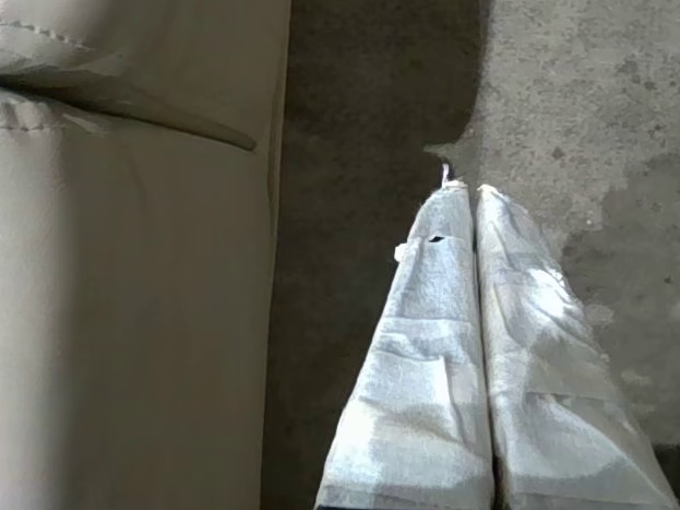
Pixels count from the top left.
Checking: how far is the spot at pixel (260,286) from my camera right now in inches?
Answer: Around 15.7 inches
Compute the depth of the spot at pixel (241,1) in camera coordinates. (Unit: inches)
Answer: Around 12.0 inches
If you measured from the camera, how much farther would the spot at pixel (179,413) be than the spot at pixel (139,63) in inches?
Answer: Around 1.7 inches
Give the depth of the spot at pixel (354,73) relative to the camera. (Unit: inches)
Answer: Around 22.5 inches
